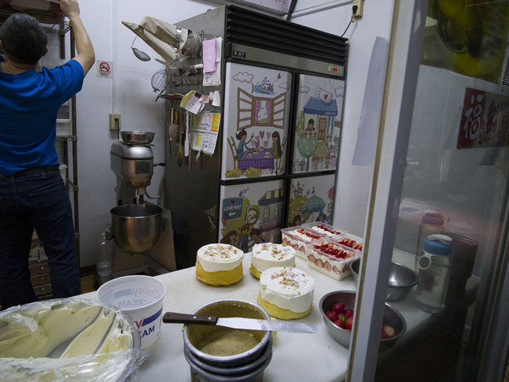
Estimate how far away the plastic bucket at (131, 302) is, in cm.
77.9
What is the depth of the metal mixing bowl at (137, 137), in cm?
202.7
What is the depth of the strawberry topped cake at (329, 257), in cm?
118.2
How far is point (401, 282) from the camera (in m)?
0.761
